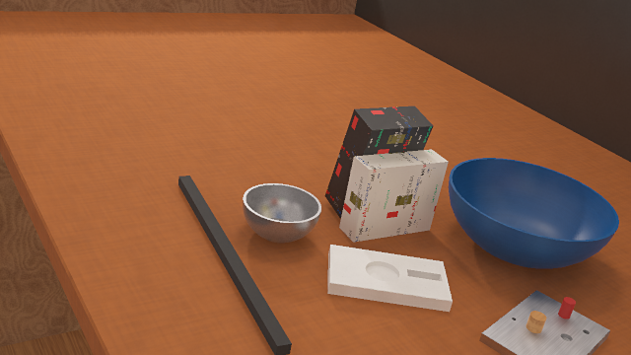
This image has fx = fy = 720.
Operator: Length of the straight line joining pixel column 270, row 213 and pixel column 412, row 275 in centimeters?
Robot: 16.7 cm
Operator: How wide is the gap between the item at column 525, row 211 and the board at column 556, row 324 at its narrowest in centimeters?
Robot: 2.8 cm
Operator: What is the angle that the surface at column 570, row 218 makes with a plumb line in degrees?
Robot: 37 degrees
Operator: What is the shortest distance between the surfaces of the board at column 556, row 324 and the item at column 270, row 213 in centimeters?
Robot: 19.5 cm
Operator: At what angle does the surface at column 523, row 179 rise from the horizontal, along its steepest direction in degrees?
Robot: 69 degrees
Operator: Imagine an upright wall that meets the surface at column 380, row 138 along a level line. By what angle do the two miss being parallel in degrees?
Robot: 11 degrees
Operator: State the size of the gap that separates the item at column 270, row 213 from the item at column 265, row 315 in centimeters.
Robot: 2.5 cm
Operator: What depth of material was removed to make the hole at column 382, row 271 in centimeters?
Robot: 0.5 cm
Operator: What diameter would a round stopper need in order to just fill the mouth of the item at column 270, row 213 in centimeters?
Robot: 7.6 cm
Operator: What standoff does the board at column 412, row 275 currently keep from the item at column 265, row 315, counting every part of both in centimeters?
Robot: 6.8 cm
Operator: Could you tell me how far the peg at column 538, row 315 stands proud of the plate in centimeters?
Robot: 1.4 cm
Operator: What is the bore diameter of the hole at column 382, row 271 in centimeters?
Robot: 3.4 cm
